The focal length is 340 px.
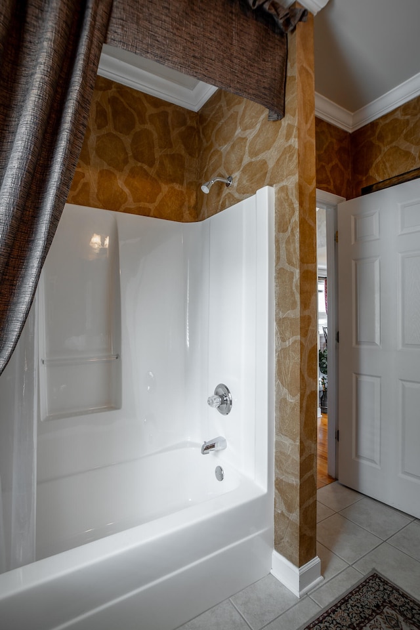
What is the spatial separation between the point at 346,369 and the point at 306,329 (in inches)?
44.2

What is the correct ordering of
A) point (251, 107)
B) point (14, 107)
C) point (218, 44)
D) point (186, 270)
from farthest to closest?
point (186, 270), point (251, 107), point (218, 44), point (14, 107)

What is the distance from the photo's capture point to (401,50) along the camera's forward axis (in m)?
1.85

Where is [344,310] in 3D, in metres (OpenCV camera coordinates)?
(0.96, -0.04, 2.43)

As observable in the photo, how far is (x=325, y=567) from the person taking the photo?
1626mm

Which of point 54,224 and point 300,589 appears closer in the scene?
point 54,224

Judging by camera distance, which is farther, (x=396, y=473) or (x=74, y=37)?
(x=396, y=473)

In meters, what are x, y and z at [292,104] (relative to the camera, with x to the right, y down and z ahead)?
(0.37, -0.95, 1.53)

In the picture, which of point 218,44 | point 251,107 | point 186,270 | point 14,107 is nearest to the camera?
point 14,107

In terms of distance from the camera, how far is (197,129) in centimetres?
238

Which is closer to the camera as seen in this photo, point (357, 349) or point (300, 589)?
point (300, 589)

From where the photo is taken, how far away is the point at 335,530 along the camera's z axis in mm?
1932

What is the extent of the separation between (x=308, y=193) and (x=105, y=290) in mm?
1207

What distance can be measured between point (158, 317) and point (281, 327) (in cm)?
85

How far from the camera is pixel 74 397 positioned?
187cm

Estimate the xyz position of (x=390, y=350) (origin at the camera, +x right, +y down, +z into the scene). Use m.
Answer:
(1.15, 0.22, 2.17)

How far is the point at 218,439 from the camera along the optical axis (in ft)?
5.98

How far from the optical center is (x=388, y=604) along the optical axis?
1.42 m

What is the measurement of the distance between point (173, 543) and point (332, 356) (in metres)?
1.75

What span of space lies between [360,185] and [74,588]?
2.75 meters

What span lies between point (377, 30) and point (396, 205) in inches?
36.4

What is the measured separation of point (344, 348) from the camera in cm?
244

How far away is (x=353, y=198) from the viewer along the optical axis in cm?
250
